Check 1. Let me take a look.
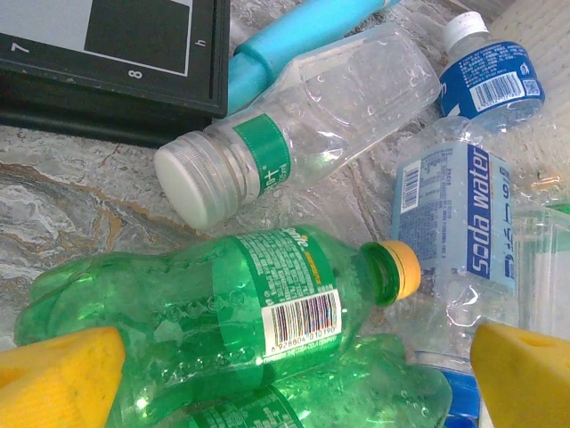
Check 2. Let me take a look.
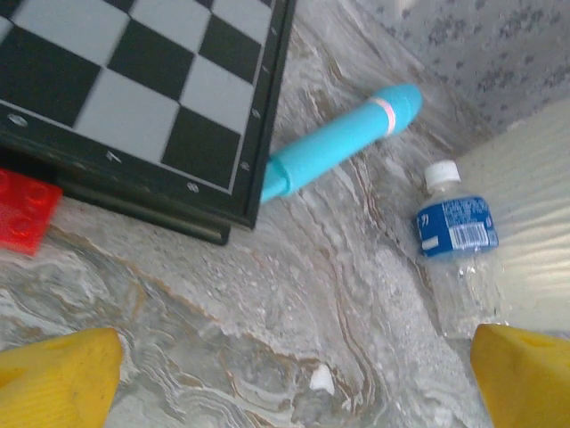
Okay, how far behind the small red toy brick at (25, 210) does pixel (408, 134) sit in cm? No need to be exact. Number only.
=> 24
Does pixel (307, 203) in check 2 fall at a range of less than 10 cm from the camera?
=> no
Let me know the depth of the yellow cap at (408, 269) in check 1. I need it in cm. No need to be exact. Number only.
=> 16
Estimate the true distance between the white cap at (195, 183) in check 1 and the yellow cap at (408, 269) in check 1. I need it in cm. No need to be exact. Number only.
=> 10
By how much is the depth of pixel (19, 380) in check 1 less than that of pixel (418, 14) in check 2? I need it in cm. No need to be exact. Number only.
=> 38
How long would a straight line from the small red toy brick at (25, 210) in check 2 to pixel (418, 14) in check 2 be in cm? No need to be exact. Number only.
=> 49
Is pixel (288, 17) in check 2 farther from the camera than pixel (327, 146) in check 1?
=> yes
